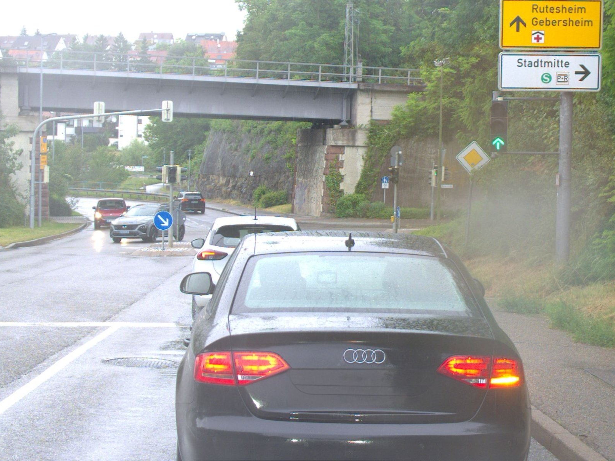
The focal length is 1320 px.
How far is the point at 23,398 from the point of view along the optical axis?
1045 centimetres

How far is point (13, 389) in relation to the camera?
36.0 feet

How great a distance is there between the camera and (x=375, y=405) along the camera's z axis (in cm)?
578

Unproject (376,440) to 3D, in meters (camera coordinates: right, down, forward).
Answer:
(0.30, 0.91, 5.77)

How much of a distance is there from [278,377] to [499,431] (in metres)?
1.01

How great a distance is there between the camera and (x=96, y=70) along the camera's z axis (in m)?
76.1

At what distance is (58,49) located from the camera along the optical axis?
7550 cm

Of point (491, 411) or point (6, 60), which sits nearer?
point (491, 411)

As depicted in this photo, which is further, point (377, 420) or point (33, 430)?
point (33, 430)

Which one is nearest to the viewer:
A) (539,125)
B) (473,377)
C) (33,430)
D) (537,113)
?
(473,377)

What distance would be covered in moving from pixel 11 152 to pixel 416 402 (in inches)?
2449

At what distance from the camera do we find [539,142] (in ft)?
88.2

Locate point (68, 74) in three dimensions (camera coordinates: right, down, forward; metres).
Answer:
(-13.99, -9.06, 76.78)

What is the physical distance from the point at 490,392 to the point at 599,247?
51.5 ft

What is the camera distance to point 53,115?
2992 inches

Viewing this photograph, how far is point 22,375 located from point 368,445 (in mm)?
6671

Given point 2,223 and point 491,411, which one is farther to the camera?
point 2,223

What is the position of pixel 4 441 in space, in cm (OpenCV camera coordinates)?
(-198, 137, 859)

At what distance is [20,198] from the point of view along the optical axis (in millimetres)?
65928

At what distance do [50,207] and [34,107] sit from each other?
5870mm

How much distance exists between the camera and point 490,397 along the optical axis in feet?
19.2

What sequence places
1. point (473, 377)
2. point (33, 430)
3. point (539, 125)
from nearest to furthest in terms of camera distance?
1. point (473, 377)
2. point (33, 430)
3. point (539, 125)

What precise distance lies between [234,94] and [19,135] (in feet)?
56.1
